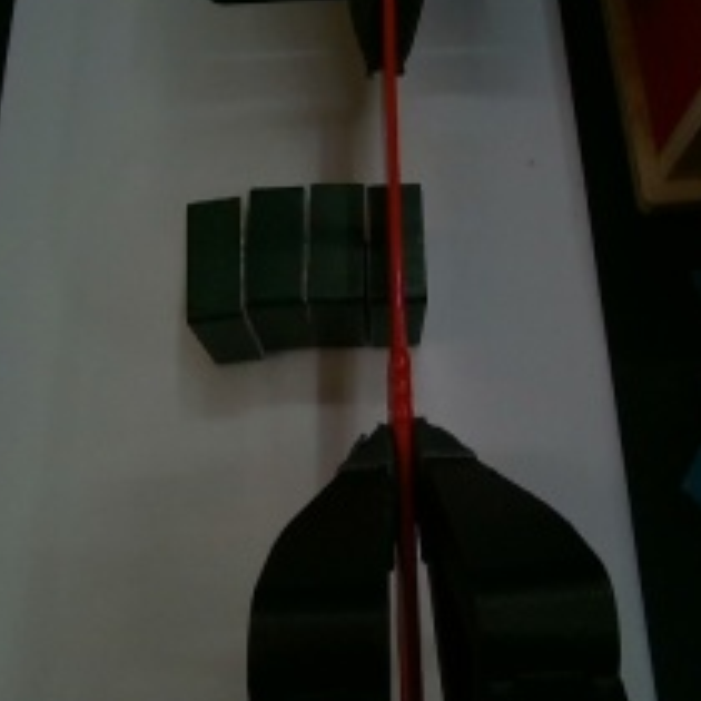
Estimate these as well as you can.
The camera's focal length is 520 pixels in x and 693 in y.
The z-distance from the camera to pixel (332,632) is 7.0 cm.
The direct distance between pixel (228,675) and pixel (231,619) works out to 1.5 cm.
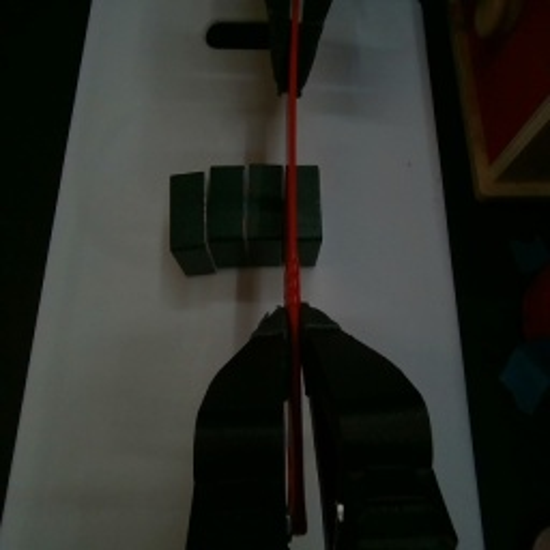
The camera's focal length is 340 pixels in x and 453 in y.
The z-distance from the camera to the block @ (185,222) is 19.2 cm.
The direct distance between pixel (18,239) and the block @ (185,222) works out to 13.2 cm.
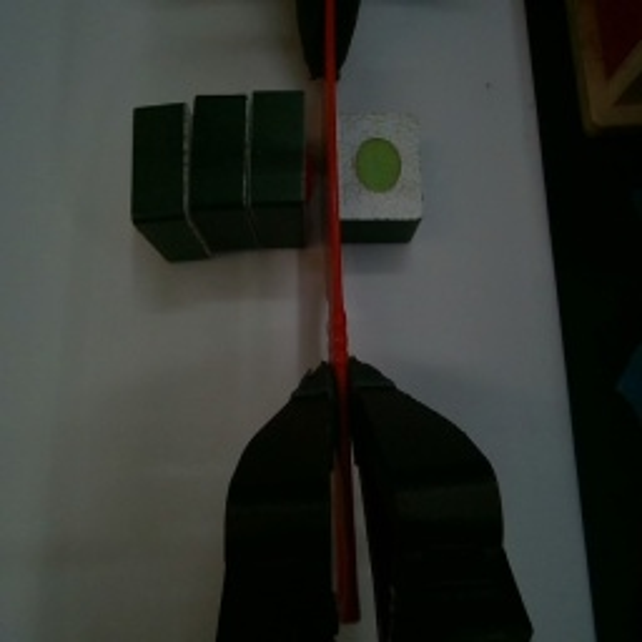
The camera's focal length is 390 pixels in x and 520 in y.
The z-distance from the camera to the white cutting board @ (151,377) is 17.6 cm.
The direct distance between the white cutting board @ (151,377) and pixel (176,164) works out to 7.5 cm.
